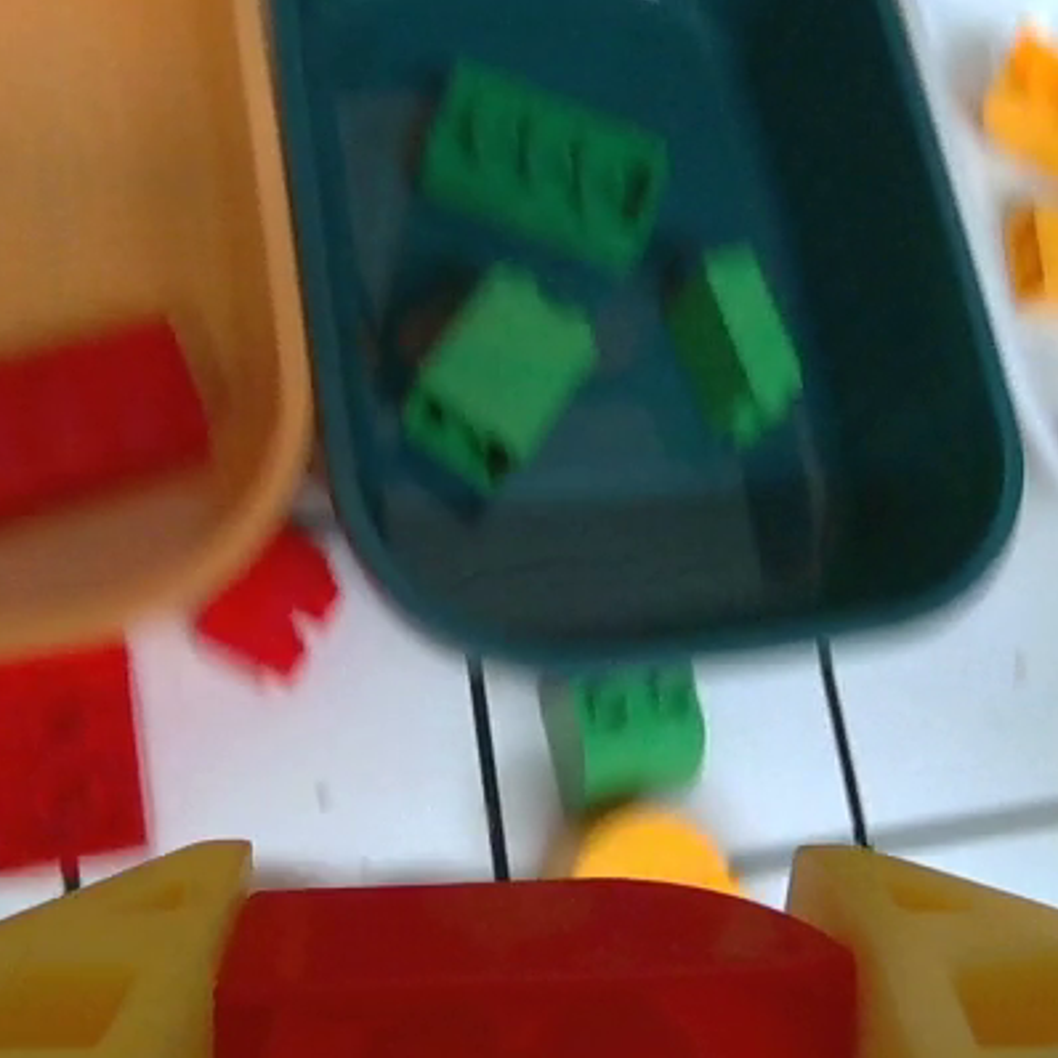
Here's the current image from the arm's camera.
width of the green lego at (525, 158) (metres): 0.04
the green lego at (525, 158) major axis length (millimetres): 66
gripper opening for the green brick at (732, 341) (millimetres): 30
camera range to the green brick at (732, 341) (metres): 0.28
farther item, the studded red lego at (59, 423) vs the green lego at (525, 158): green lego
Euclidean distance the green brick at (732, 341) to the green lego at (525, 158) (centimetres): 8
